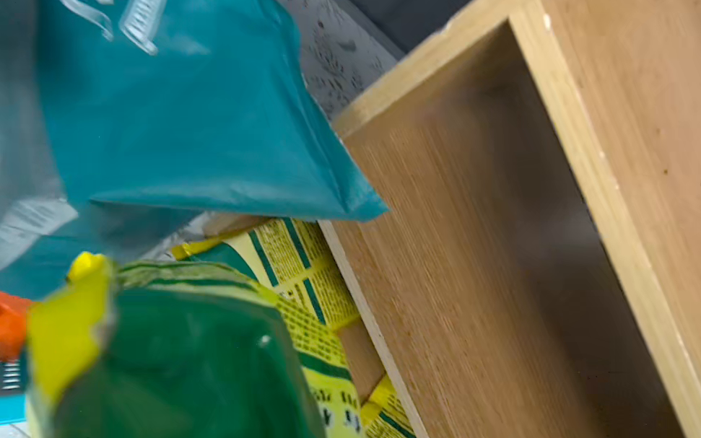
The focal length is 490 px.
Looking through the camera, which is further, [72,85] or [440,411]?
[440,411]

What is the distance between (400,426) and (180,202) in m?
0.332

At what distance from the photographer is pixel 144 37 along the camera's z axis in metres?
0.171

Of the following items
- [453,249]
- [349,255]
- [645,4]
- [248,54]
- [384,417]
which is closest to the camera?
[248,54]

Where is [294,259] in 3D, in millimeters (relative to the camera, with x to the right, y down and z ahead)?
(-48, 33, 405)

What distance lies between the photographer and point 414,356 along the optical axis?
29.1cm

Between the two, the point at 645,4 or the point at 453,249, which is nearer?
the point at 645,4

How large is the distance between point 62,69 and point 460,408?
0.268 m

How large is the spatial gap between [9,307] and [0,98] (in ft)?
0.412

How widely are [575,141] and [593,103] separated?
1.4cm

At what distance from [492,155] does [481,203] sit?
0.044 meters

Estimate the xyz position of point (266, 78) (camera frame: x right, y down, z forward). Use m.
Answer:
(-0.028, -0.042, 0.160)

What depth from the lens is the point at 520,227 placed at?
0.384 metres

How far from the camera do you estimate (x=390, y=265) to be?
0.299 metres

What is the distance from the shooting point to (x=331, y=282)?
415 mm

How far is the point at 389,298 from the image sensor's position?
29.2cm

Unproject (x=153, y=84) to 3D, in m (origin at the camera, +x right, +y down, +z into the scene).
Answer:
(-0.069, -0.043, 0.170)

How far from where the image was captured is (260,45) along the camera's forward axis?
163 mm

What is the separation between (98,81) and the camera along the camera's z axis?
17.4 cm

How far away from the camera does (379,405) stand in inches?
16.80

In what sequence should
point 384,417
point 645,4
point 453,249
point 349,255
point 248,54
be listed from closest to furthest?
point 248,54 → point 645,4 → point 349,255 → point 453,249 → point 384,417

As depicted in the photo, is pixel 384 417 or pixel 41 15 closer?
pixel 41 15

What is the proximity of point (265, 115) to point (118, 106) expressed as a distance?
0.057 m
